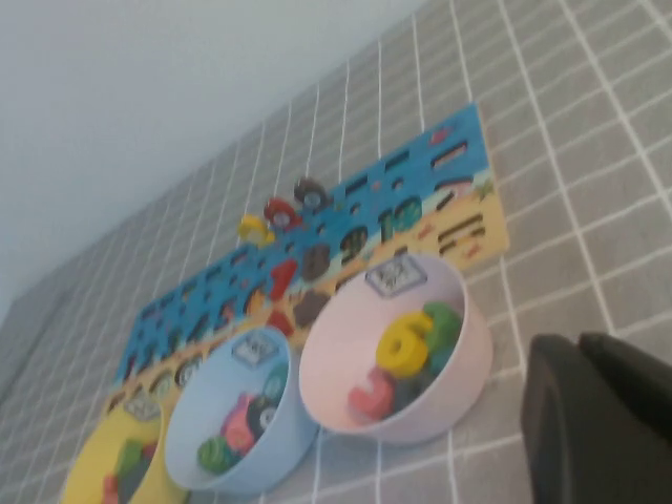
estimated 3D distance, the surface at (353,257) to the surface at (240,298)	13.8 centimetres
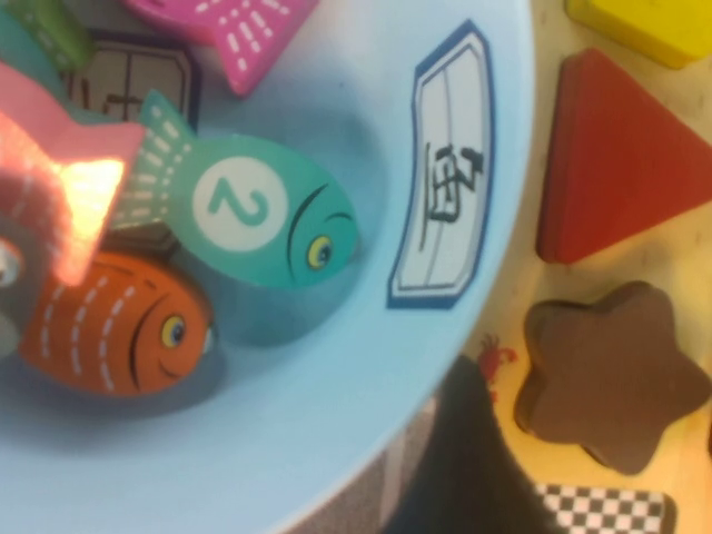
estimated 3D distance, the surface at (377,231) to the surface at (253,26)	3.8 centimetres
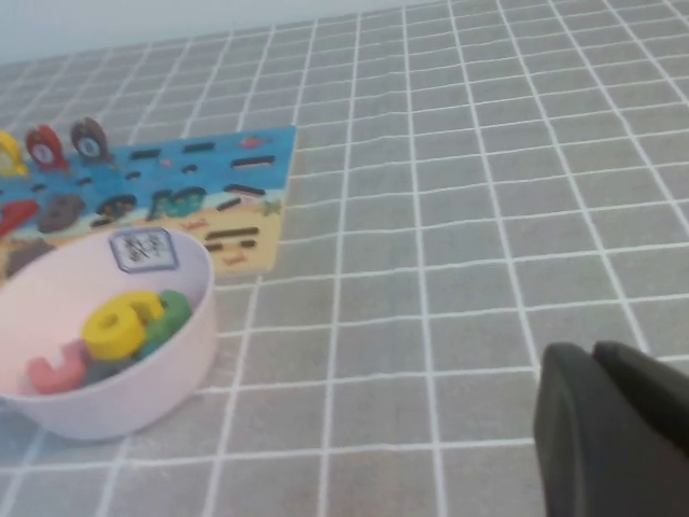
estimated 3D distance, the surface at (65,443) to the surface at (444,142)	30.5 centimetres
